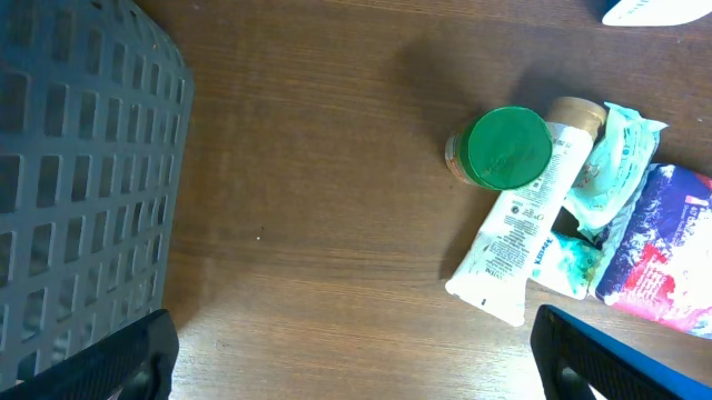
The distance from the camera to the spot at pixel (662, 129) is 35.5 cm.
The estimated depth of the spot at pixel (340, 283) from the camera is 37.8 cm.
The camera is separated from the spot at pixel (613, 110) by 30.9 cm.
The distance of the spot at pixel (398, 248) from the spot at pixel (237, 120) is about 20.9 cm.
The estimated depth of the spot at pixel (99, 347) from the camera is 7.1 cm.
The image puts the spot at pixel (398, 248) at a depth of 37.2 cm.
The distance from the spot at pixel (267, 312) to the spot at pixel (662, 129) is 44.2 cm.
